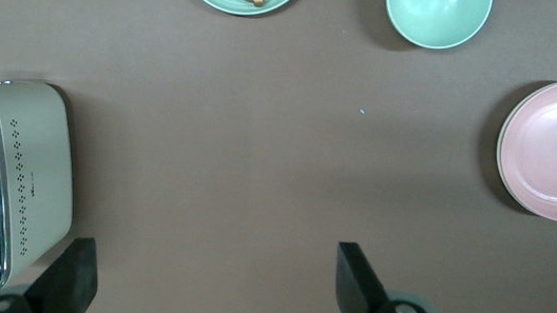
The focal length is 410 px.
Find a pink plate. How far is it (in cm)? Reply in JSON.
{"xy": [538, 137], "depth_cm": 56.2}
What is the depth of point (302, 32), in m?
0.588
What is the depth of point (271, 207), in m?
0.611
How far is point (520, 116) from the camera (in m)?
0.556
